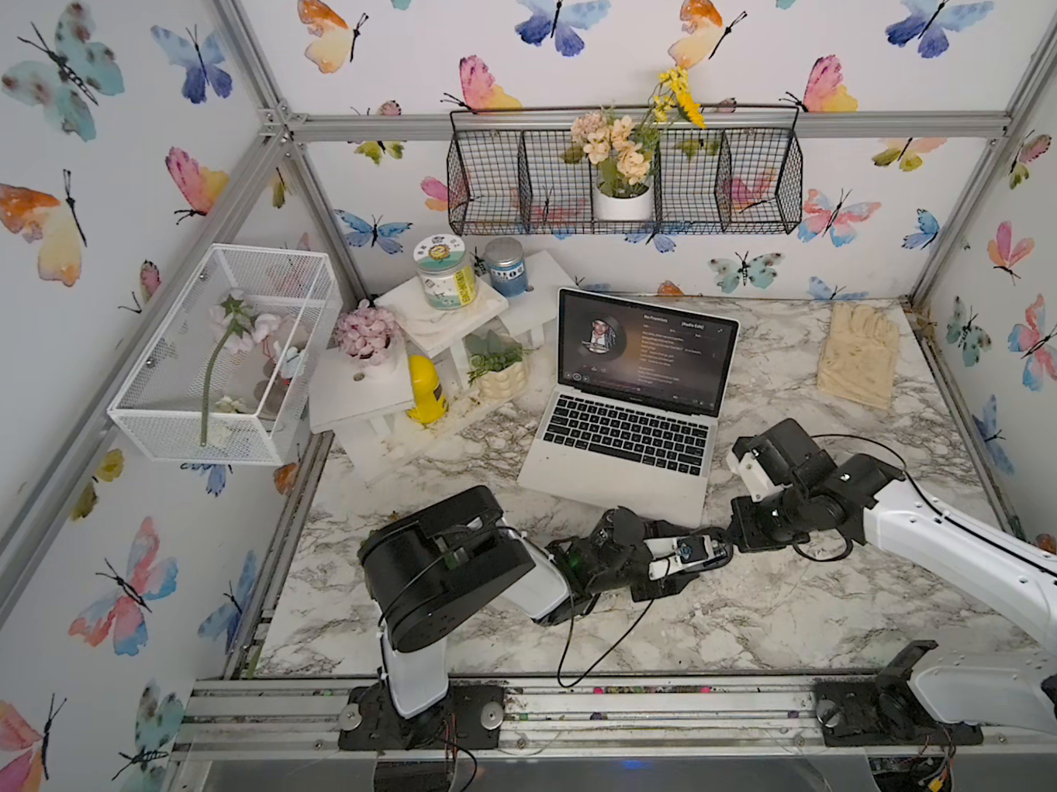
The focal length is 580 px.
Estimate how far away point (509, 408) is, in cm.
106.2
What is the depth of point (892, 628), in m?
0.826
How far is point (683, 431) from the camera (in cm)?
102.5
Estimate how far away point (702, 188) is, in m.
1.027
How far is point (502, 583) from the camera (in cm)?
49.9
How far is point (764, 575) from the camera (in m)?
0.875
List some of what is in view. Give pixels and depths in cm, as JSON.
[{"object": "pink flower bouquet pot", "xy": [367, 332], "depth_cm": 82.8}, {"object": "white stepped display stand", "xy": [474, 339], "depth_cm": 101.0}, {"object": "yellow rubber duck toy", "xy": [426, 408], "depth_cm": 98.2}, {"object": "pink artificial flower stem", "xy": [240, 325], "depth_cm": 76.3}, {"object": "white pot with flowers", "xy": [620, 149], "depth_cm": 82.7}, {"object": "small blue jar", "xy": [507, 262], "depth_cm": 97.1}]
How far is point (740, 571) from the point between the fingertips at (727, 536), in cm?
9.1
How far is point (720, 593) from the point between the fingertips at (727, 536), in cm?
9.8
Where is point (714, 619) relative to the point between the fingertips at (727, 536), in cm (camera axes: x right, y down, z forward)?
-1.7, 12.1, 0.9
